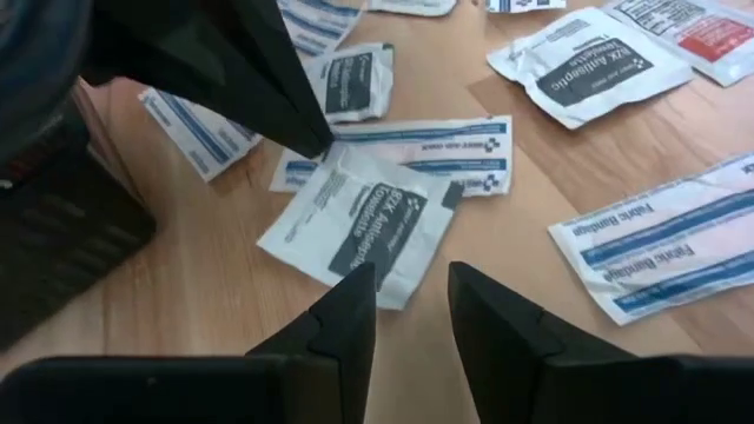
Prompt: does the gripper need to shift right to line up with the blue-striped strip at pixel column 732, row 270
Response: Yep.

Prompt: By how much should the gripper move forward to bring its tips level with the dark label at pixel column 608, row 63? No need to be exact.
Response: 6 centimetres.

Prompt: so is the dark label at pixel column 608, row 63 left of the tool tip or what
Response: Nope.

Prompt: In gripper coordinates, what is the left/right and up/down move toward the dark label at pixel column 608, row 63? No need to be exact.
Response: 8 centimetres right; 6 centimetres up.

